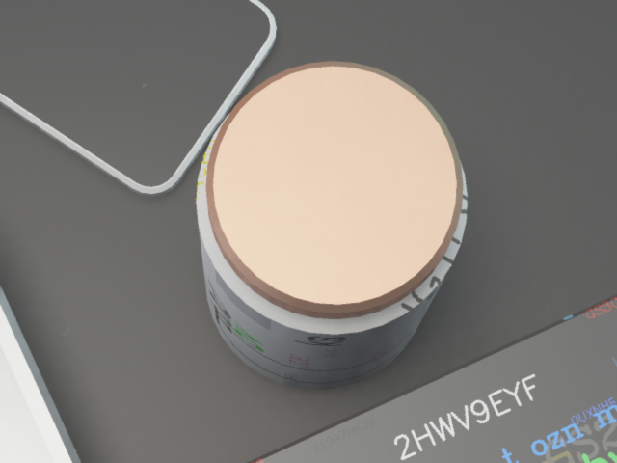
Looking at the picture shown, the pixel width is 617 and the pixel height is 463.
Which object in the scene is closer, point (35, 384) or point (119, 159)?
point (35, 384)

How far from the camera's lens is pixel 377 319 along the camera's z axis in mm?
561

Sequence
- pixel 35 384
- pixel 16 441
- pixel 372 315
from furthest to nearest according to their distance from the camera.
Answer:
pixel 16 441, pixel 35 384, pixel 372 315

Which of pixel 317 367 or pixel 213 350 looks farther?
pixel 213 350

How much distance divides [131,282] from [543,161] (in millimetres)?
145

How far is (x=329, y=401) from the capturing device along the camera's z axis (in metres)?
0.691

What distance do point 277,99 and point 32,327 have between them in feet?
0.579

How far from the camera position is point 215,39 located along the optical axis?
70.6cm

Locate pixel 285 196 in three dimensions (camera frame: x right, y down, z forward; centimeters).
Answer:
(-0.6, -0.9, 54.8)

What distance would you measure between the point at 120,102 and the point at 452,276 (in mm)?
126

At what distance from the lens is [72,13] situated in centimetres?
70.6

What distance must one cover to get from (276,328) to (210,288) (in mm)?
57

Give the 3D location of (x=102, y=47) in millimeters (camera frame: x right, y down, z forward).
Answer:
(-70, -62, 704)

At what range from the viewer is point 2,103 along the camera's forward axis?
2.307 ft

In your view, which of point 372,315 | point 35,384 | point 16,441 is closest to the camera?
point 372,315

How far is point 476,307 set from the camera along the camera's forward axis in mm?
699

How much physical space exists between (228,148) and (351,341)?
2.71 inches

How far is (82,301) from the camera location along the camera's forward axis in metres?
0.695

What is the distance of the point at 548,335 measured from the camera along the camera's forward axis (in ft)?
1.380

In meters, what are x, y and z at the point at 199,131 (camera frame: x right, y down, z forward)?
(-0.037, -0.033, 0.699)

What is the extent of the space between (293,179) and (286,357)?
88 mm

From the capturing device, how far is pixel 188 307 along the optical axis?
0.696 meters

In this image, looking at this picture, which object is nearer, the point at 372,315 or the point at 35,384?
the point at 372,315
